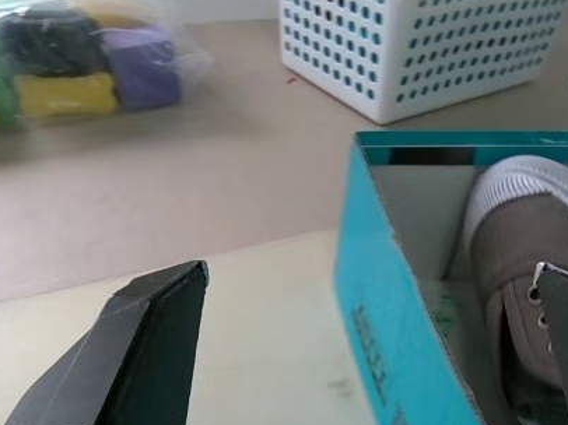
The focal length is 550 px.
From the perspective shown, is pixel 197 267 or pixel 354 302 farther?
pixel 354 302

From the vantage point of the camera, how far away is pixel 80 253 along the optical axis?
31.6 centimetres

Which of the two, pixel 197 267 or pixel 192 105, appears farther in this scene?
pixel 192 105

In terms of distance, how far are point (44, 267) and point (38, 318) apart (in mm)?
38

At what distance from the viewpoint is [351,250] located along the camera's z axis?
25.0 cm

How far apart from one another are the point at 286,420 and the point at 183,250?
12.6 cm

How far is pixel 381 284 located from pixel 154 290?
13.9 centimetres

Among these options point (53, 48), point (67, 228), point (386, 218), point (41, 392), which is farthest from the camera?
point (53, 48)

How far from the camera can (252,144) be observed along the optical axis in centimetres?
41.8

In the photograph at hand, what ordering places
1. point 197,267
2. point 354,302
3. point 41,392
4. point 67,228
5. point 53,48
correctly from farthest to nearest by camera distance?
point 53,48, point 67,228, point 354,302, point 197,267, point 41,392

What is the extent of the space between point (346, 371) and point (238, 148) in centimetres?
21.6

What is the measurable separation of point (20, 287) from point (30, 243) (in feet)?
0.12

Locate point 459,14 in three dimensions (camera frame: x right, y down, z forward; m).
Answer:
(0.132, -0.148, 0.413)

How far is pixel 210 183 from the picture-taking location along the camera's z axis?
374mm

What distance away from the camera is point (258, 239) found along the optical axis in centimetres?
32.2

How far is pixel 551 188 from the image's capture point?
0.737 feet

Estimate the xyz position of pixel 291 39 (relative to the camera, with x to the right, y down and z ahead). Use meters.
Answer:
(0.007, -0.152, 0.499)

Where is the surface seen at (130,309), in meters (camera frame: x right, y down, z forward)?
(-0.021, 0.014, 0.078)

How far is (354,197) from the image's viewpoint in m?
0.25

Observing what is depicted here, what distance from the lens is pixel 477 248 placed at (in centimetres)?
24.0

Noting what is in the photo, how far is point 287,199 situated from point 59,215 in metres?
0.14

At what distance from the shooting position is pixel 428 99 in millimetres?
450
